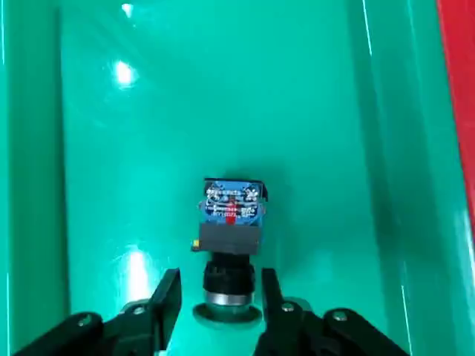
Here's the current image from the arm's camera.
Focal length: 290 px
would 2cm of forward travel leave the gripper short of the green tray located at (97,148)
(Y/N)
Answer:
Y
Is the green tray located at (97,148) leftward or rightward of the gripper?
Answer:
left
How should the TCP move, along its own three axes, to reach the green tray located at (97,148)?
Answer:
left 8.8cm, up 7.0cm and forward 4.9cm
